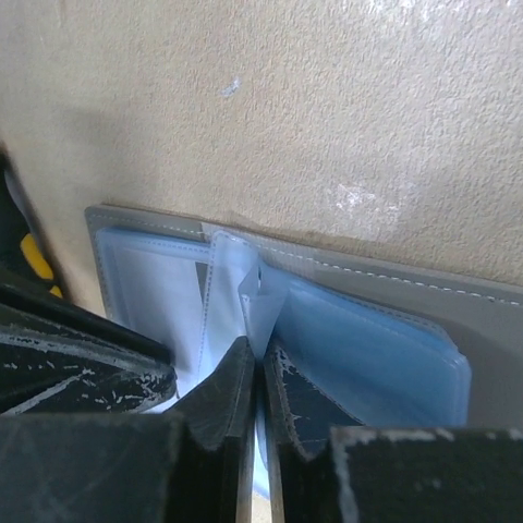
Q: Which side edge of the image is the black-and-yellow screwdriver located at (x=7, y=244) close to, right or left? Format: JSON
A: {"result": "left"}
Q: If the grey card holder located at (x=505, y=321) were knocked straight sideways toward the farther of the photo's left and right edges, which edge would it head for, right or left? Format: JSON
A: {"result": "left"}
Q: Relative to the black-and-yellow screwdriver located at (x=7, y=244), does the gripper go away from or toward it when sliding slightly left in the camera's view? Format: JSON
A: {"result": "toward"}
